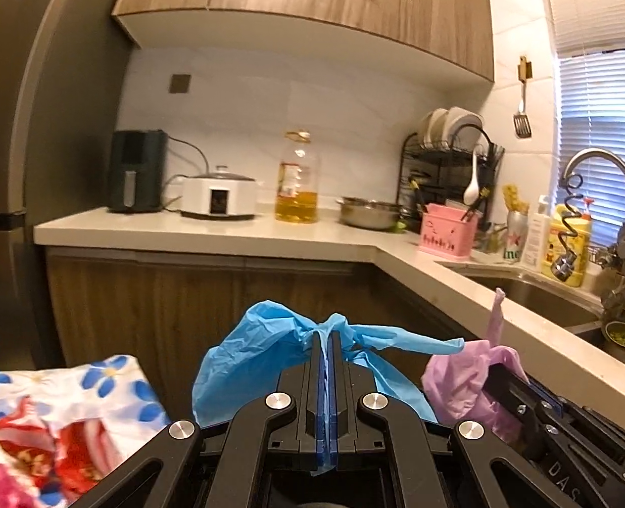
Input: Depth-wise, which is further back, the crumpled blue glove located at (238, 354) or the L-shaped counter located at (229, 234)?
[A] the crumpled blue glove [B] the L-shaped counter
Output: [B]
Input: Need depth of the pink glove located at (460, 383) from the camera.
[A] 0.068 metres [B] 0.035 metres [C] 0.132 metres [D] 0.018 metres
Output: [C]
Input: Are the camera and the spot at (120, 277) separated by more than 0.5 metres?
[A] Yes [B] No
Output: [A]
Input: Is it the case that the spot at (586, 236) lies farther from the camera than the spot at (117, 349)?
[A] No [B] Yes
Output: [A]
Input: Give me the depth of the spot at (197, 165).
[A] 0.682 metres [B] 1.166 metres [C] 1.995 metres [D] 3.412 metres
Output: [B]
